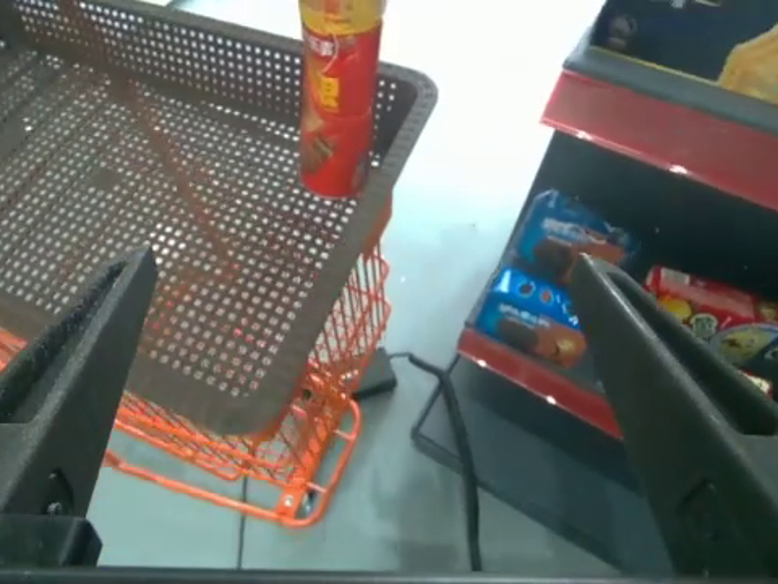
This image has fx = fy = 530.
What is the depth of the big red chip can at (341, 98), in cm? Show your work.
Real size ≈ 5.3 cm
Endpoints: (303, 98), (373, 98)
Apparent size = 373 - 303 = 70 px
Depth = focal length · real size / apparent size = 530 · 5.3 / 70 = 40.1 cm
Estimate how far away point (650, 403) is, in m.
0.10
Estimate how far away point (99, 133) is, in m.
0.54
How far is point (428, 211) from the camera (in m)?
1.37
